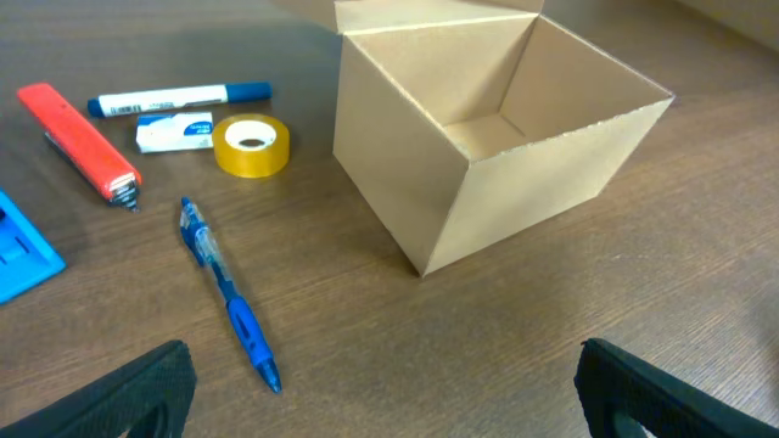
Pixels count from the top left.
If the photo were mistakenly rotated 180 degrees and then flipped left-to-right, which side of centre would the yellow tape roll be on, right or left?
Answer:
left
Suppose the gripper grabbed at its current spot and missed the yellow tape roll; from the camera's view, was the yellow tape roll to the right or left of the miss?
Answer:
left
